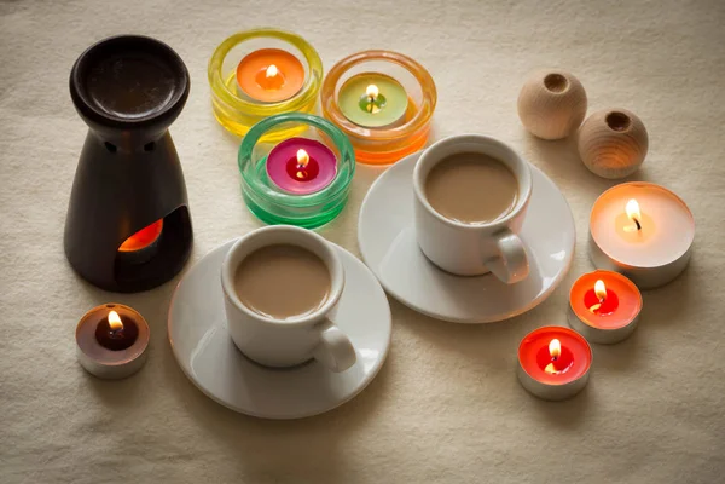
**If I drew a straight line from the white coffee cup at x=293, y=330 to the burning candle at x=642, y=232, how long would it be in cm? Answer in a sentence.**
The direct distance between the white coffee cup at x=293, y=330 and the burning candle at x=642, y=232 works out to 21.5 cm.

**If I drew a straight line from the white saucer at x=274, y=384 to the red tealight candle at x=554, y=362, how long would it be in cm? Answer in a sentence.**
The direct distance between the white saucer at x=274, y=384 and the red tealight candle at x=554, y=362 works out to 14.6 cm.

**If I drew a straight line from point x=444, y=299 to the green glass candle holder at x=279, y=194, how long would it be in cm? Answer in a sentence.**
The direct distance between point x=444, y=299 and the green glass candle holder at x=279, y=194 works out to 10.7 cm.

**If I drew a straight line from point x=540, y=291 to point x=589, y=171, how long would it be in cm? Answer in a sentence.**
The direct distance between point x=540, y=291 and point x=589, y=171 works out to 9.6 cm.

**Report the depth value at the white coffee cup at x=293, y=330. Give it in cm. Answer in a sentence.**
The white coffee cup at x=293, y=330 is at a depth of 83.8 cm.

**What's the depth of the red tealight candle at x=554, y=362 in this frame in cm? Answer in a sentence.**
The range from the camera to the red tealight candle at x=554, y=362 is 89.5 cm.

